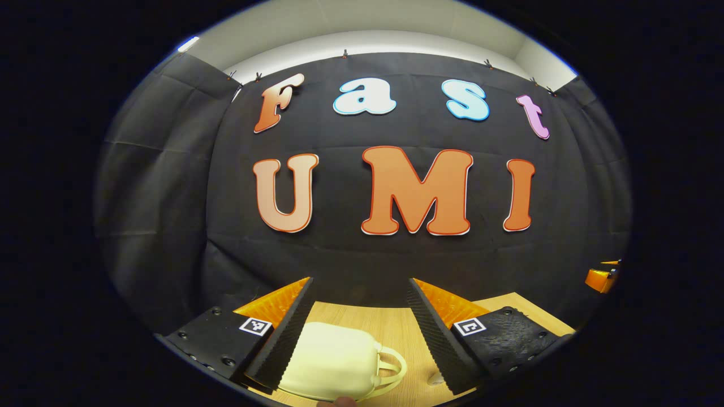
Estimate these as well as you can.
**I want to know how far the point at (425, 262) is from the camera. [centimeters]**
61.2 cm

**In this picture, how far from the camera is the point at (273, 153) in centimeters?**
66.4 cm

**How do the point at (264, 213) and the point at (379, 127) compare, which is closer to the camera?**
the point at (379, 127)

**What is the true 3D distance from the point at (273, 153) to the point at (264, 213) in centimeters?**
29.0 cm

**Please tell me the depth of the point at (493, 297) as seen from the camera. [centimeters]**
59.0 cm

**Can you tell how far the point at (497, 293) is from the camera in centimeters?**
56.9 cm

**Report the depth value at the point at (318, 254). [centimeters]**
65.9 cm

